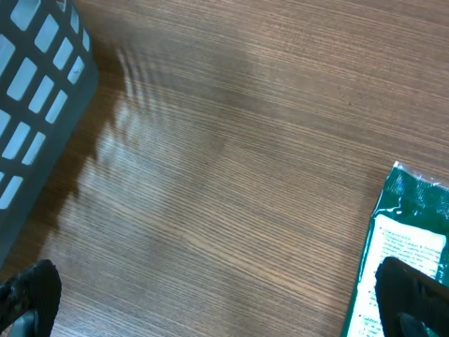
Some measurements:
**how much further does the gripper need to advance to be level with the packet
In m, please. Answer in a sentence.**
That'd be 0.120 m.

**Can you see if the packet is left of the fingertips? Return a boolean.**
False

